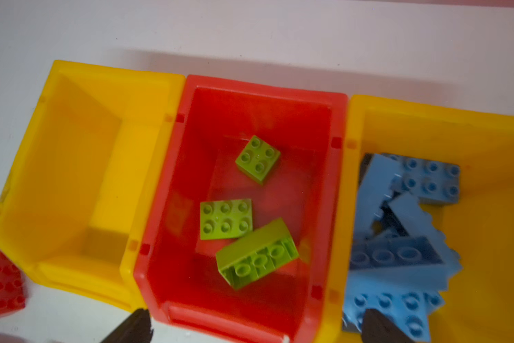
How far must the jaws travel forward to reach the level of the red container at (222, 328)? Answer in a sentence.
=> Projected onto the approach axis, the distance from the fingertips to the red container at (222, 328) comes to 2.0 inches.
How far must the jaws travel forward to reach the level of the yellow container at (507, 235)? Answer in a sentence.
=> Projected onto the approach axis, the distance from the fingertips to the yellow container at (507, 235) comes to 2.4 inches.
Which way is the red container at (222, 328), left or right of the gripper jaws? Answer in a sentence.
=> Measured against the claw, the red container at (222, 328) lies left.
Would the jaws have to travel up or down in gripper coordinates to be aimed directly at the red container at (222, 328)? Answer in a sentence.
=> For pointing at the red container at (222, 328), the required vertical shift in the gripper's own frame is down.
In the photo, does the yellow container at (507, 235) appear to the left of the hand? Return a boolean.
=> false
